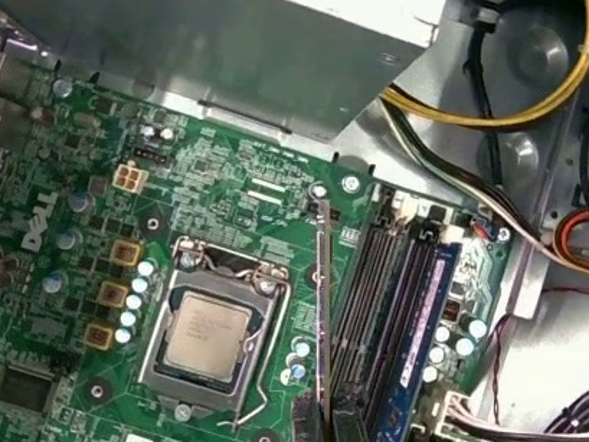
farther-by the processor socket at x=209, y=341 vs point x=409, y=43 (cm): 13.1
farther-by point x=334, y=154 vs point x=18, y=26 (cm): 4.8
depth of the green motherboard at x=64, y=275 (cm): 24.3
